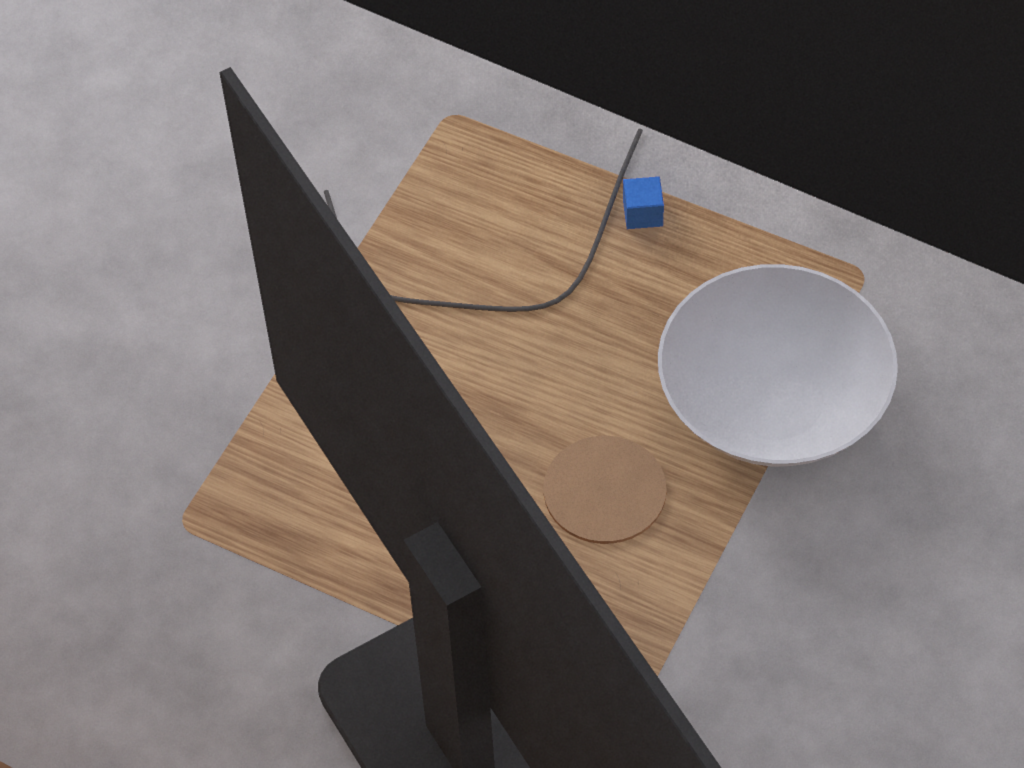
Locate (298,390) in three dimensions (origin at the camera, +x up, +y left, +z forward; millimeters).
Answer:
(-5, 153, 1876)

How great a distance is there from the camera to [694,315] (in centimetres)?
203.2

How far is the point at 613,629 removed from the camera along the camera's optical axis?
4.645 ft

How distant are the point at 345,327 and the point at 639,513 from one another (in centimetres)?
40.9

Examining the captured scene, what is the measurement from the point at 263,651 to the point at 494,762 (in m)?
0.20

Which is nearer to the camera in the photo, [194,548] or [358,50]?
[194,548]

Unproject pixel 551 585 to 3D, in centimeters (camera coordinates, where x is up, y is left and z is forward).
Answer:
(-11.4, -2.2, 148.2)

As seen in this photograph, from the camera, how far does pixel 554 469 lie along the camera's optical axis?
2002mm

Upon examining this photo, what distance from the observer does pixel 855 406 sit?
201.0 centimetres

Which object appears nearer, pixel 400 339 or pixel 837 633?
pixel 400 339

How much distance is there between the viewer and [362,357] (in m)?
1.65

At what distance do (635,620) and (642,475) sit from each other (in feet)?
0.40

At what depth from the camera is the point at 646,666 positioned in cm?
140.3

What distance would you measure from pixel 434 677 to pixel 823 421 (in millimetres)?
419

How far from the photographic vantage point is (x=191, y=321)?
2.09 m

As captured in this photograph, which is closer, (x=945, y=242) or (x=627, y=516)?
(x=627, y=516)

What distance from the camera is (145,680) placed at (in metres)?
1.92
